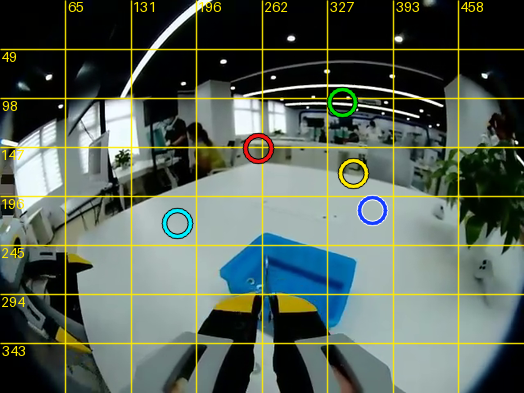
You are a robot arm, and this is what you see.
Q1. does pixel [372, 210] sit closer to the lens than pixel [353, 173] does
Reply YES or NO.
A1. YES.

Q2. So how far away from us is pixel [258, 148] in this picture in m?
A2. ~3.162 m.

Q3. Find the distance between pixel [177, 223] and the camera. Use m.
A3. ~0.451 m.

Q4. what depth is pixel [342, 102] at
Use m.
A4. ~4.279 m.

